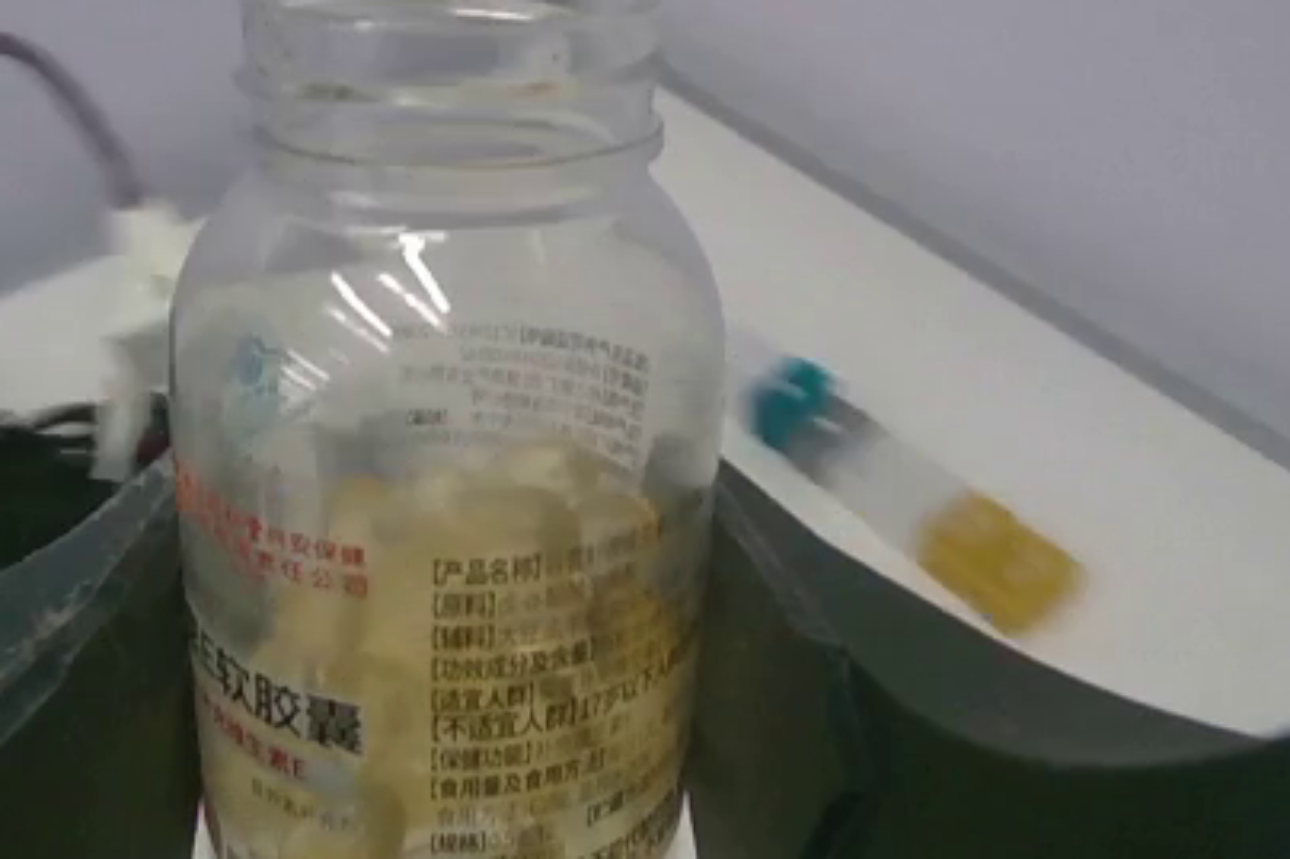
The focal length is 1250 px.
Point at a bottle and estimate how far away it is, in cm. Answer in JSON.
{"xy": [451, 330], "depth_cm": 9.4}
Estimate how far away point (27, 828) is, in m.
0.076
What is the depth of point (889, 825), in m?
0.070
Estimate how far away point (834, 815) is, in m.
0.080
